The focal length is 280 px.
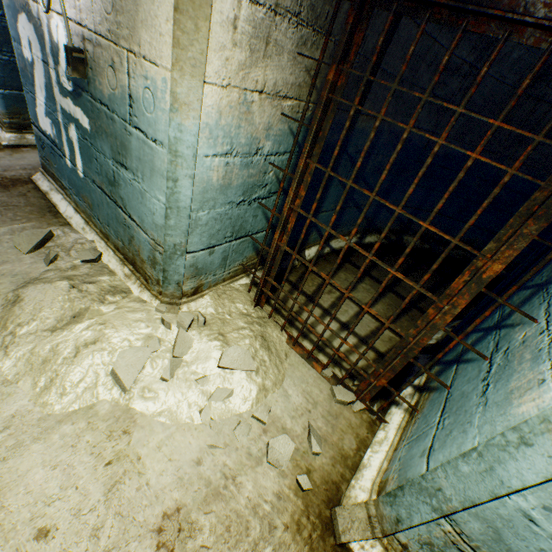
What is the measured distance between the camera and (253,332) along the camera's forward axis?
215 centimetres

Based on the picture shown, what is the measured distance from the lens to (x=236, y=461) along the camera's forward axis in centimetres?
156

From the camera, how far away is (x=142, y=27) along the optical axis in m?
1.23

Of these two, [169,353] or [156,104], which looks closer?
[156,104]

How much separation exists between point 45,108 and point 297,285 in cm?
271

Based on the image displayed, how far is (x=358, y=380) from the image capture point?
214 centimetres

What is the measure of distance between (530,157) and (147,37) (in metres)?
4.81

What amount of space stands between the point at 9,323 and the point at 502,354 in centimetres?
282

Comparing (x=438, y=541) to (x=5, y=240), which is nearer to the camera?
(x=438, y=541)

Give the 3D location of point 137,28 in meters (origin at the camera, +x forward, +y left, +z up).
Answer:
(1.26, 0.63, 1.13)

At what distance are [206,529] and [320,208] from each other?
103 inches

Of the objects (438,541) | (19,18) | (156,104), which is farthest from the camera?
(19,18)

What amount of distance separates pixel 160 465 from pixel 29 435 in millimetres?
671

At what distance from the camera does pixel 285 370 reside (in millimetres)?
2105

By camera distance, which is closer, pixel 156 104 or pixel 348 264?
pixel 156 104

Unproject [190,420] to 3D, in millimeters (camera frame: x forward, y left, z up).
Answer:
(1655, 515, -866)

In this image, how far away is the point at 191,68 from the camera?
1.20 metres

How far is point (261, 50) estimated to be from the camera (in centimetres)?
136

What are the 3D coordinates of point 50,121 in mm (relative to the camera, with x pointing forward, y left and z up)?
(2330, 1904, 1307)

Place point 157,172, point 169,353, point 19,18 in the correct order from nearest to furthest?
1. point 157,172
2. point 169,353
3. point 19,18

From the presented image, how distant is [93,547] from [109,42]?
2378mm

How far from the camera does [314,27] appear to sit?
150 centimetres

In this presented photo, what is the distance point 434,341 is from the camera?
8.89 ft
